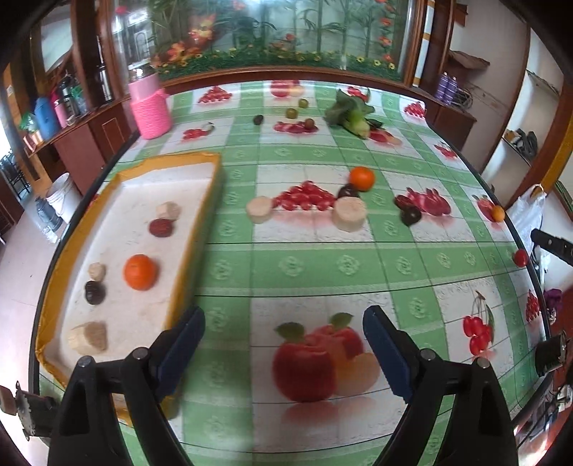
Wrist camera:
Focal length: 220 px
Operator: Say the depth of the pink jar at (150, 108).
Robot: About 318 millimetres from the camera.
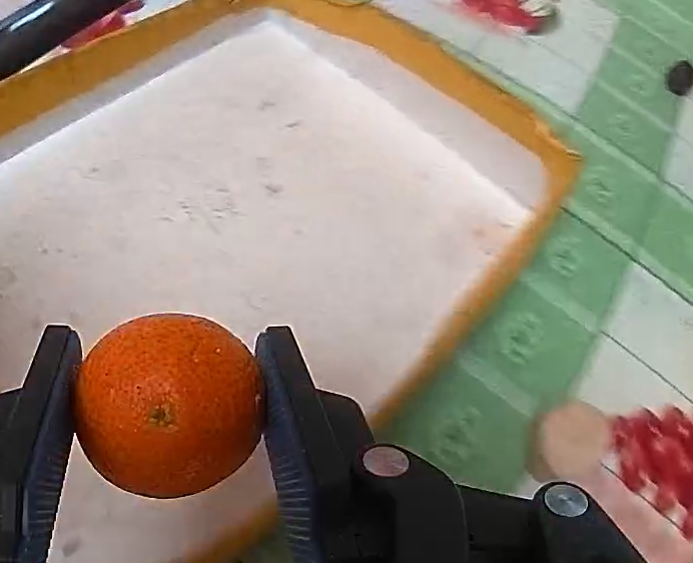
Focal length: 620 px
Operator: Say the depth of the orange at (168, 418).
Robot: About 97 millimetres from the camera.
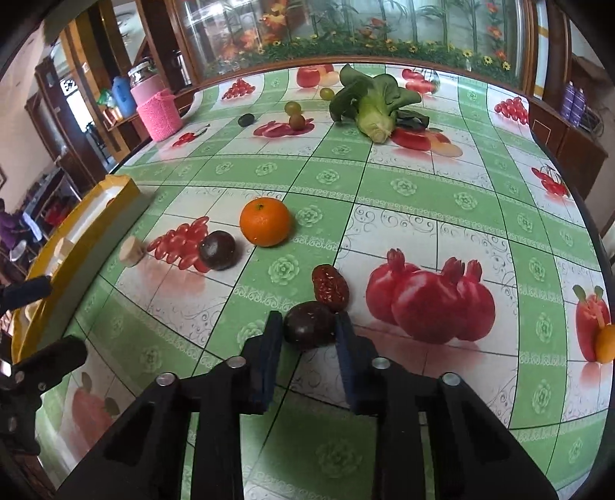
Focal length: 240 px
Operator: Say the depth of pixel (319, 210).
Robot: About 181 millimetres from the camera.
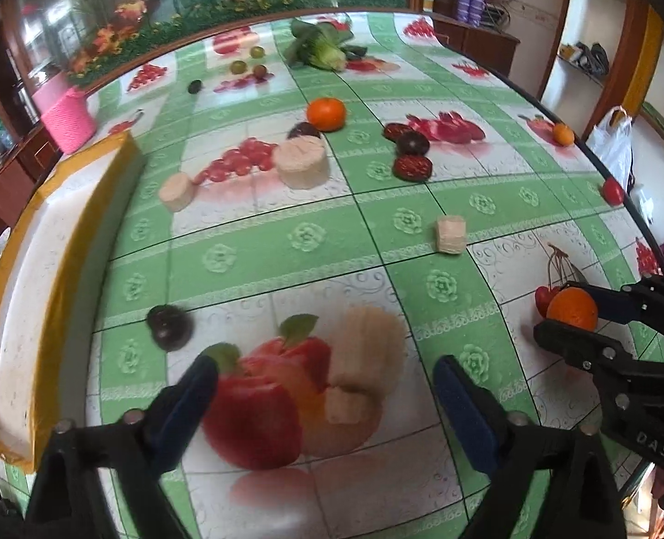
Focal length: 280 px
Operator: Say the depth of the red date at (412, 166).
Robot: About 189 millimetres from the camera.
